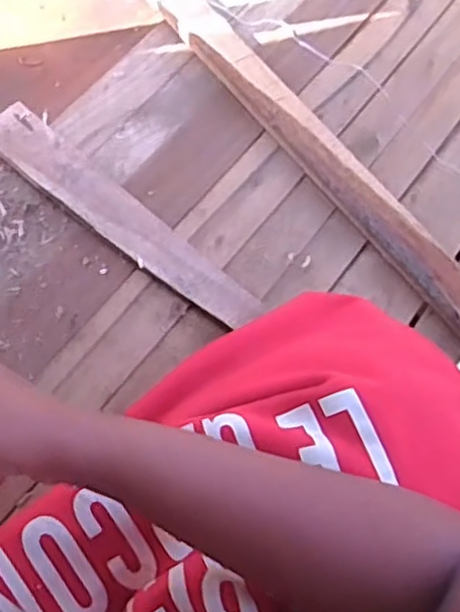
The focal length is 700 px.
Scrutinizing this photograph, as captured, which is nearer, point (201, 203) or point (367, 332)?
point (367, 332)

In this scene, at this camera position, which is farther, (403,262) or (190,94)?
(190,94)

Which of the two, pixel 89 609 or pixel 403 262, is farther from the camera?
pixel 403 262

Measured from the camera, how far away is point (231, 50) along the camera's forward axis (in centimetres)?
82.6

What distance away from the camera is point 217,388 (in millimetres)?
591

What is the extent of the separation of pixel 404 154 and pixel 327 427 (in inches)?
16.97

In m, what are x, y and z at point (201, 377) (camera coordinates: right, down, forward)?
(-0.025, 0.063, 0.606)

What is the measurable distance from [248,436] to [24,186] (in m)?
0.429

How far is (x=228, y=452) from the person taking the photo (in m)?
0.402

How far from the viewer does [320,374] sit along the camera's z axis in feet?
1.701

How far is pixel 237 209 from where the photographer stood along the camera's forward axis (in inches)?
30.34

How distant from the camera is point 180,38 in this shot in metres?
0.865

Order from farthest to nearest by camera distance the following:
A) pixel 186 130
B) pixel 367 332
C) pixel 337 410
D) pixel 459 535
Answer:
pixel 186 130 → pixel 367 332 → pixel 337 410 → pixel 459 535

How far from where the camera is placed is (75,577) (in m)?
0.497

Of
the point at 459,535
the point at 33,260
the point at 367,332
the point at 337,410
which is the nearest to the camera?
the point at 459,535

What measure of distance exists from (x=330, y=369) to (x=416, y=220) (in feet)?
0.943

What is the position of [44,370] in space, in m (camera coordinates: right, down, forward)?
(-0.181, 0.063, 0.672)

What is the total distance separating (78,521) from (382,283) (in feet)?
1.307

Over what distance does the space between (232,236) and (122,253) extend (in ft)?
0.392

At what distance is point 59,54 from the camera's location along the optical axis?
33.66 inches

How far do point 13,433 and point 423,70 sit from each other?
0.698 meters

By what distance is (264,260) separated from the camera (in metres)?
0.738

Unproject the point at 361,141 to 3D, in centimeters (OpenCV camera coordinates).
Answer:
(15.3, -19.1, 82.0)
